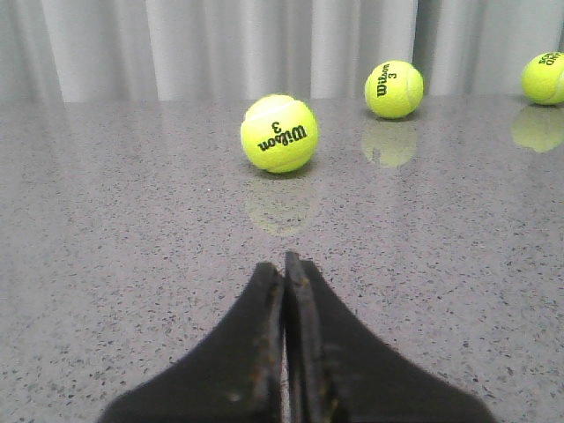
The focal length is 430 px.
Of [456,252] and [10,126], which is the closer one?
[456,252]

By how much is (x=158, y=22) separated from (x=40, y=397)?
53.9 centimetres

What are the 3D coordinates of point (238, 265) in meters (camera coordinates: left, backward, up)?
(0.027, -0.263, -0.045)

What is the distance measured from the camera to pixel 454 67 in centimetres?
63.5

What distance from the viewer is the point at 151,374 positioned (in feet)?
0.62

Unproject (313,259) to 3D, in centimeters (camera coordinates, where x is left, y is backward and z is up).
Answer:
(-1.9, -26.5, -4.1)

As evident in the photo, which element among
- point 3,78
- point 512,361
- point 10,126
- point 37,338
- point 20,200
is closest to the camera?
point 512,361

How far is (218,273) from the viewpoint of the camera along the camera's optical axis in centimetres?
25.6

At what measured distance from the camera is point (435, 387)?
0.06 metres

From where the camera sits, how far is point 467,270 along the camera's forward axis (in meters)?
0.25

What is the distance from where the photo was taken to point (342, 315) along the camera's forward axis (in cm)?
8.9

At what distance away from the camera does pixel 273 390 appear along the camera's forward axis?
6.9 cm

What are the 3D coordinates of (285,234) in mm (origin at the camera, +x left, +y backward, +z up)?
(-2, -292, -29)

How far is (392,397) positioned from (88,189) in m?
0.36

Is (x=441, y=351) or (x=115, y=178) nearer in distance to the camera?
(x=441, y=351)

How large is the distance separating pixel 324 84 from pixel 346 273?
44.0 cm

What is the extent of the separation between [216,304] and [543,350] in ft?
0.52

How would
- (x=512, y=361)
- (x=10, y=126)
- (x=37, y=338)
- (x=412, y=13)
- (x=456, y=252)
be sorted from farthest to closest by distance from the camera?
(x=412, y=13)
(x=10, y=126)
(x=456, y=252)
(x=37, y=338)
(x=512, y=361)

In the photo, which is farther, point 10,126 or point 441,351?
point 10,126

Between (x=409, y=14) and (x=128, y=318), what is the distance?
549mm

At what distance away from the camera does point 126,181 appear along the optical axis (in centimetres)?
38.6

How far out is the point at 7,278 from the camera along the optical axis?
0.26 m
